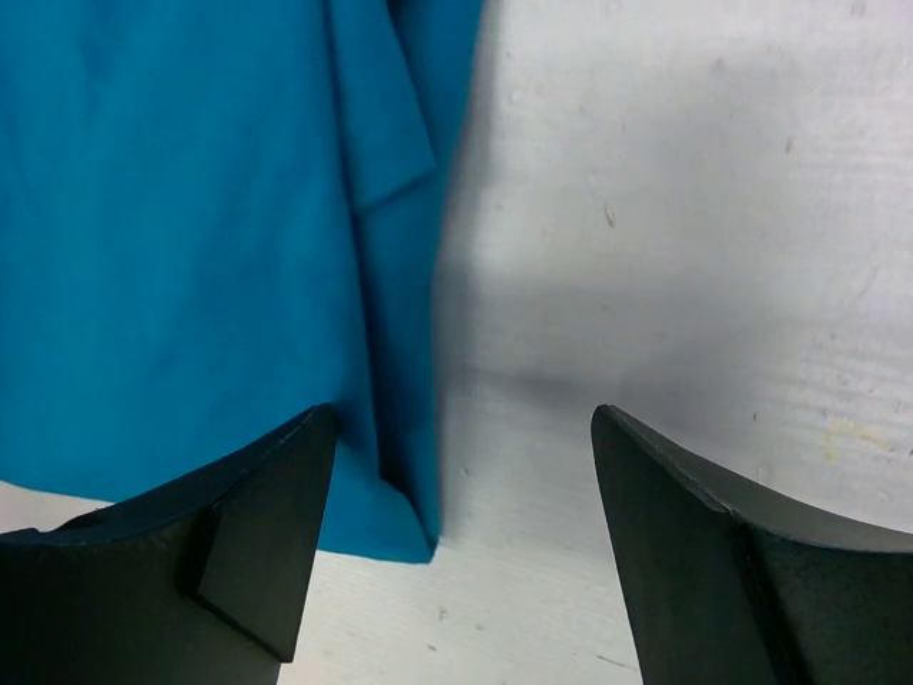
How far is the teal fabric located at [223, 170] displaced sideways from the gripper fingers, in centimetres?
6.4 centimetres left
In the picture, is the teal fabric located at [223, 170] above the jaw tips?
yes
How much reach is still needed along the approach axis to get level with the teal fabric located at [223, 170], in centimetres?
5.1 centimetres
